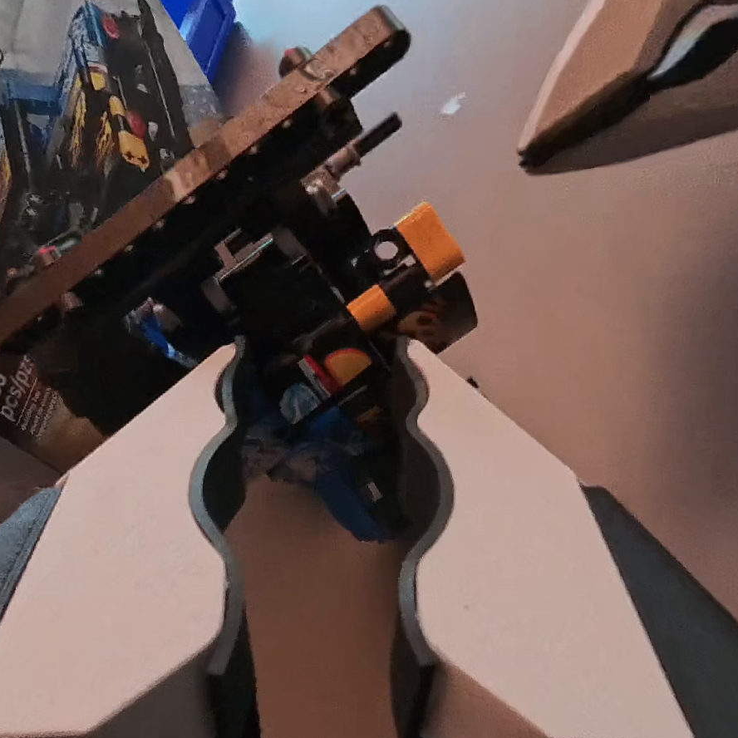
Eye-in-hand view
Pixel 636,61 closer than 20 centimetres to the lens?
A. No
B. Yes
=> B
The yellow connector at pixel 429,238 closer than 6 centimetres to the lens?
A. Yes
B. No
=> B
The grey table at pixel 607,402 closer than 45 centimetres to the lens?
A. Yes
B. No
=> A
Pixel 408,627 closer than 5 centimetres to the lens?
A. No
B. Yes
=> A
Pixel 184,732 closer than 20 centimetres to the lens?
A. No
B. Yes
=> B
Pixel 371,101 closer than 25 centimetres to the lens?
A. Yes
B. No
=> B
